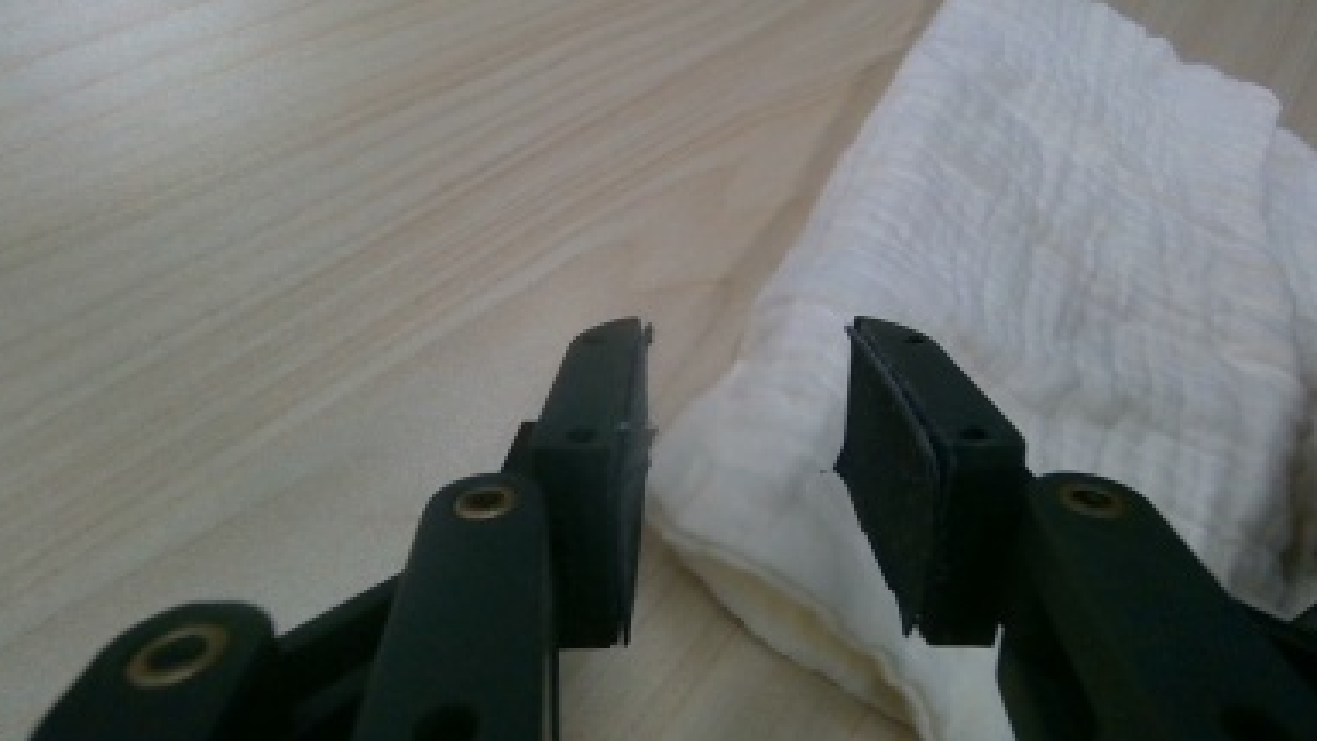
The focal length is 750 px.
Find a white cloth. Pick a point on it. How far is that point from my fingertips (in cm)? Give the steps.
Where the fingertips would meet: at (739, 382), depth ≈ 11.4 cm
White cloth: at (1071, 214), depth ≈ 20.5 cm
Ahead = object depth − fingertip depth = 20.5 − 11.4 = 9.1 cm
Right of the fingertips ≈ 10.0 cm
Down from the fingertips ≈ -4.0 cm
Total distance = √(ahead² + right² + down²) = √(9.1² + 10.0² + (-4.0)²) = 14.1 cm
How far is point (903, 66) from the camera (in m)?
0.219
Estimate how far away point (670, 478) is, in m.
0.126
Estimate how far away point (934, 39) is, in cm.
23.2
